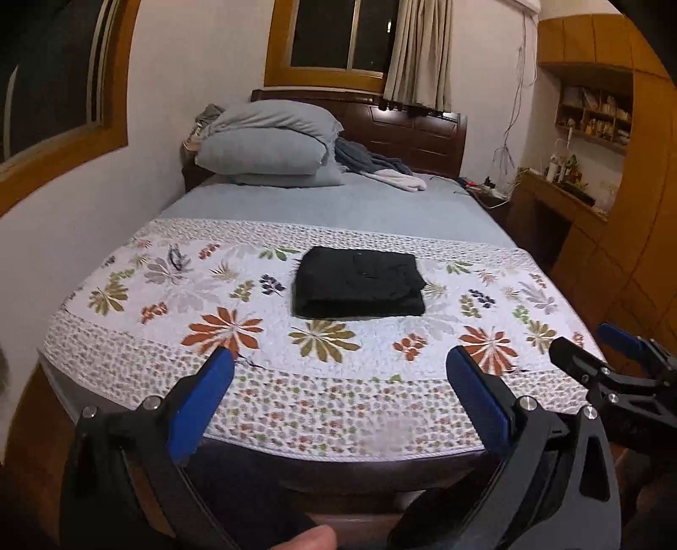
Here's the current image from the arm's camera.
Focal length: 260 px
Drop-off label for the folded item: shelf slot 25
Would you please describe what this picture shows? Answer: A bedroom with a bed that has a floral cover, a folded dark item on it and grey pillows stacked near the headboard, with black and blue gripper parts in the foreground.
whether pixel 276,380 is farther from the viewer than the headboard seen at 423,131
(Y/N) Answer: N.
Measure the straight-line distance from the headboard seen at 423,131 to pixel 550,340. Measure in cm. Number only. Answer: 185.6
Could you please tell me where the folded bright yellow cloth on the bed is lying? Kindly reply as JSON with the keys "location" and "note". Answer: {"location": "on the floral cover on the bed", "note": "The folded cloth is black, not bright yellow."}
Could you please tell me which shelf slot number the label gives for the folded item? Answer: The label gives shelf slot 25.
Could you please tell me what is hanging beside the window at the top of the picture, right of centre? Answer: A beige curtain
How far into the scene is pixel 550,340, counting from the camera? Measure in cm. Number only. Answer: 53.4
